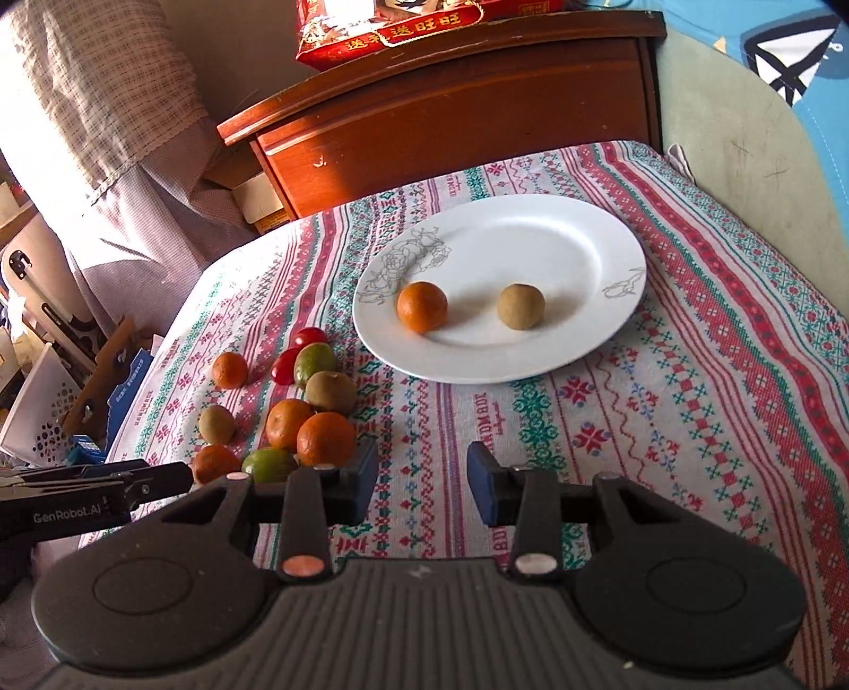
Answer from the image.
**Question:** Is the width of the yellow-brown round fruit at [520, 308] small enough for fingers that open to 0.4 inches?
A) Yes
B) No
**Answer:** B)

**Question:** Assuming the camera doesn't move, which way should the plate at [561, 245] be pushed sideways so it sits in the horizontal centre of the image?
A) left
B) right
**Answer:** A)

